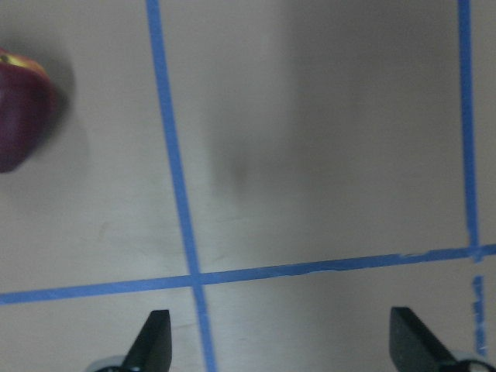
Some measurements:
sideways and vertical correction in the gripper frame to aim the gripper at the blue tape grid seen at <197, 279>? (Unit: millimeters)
58 mm to the left, then 37 mm down
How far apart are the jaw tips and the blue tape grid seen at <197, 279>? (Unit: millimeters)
156 mm
